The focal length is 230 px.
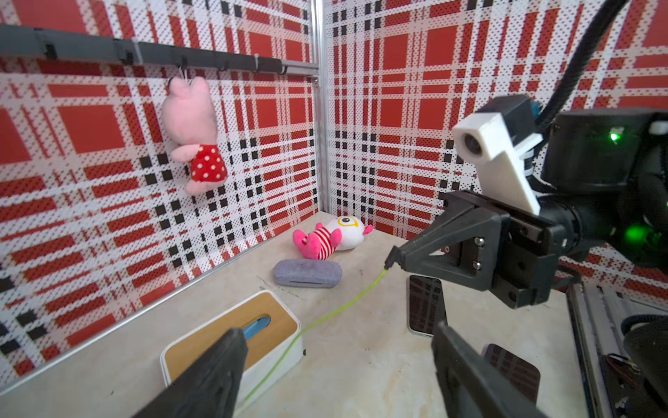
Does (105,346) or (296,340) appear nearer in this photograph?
(296,340)

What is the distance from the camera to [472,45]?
523 mm

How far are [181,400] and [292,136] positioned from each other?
2.425ft

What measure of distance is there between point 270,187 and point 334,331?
454 millimetres

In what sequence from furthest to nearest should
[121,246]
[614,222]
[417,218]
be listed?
[417,218] > [121,246] > [614,222]

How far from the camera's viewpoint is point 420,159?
67.1cm

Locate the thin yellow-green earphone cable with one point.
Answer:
(343, 307)

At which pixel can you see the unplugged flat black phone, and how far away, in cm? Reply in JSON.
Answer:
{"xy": [424, 307], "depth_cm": 47.4}

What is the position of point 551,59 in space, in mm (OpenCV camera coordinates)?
(420, -271, 459)

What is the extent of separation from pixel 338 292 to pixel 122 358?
1.289 ft

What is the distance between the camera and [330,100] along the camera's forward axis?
785 mm

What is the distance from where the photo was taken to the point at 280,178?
0.75 m

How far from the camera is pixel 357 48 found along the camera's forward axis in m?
0.68

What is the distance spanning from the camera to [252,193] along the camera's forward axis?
0.69 m

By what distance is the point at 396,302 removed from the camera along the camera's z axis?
0.49m

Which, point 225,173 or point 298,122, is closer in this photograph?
point 225,173

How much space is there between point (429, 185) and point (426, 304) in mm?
328

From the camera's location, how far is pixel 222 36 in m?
0.51

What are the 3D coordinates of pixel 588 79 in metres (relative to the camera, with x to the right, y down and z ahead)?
(0.474, -0.224, 0.441)
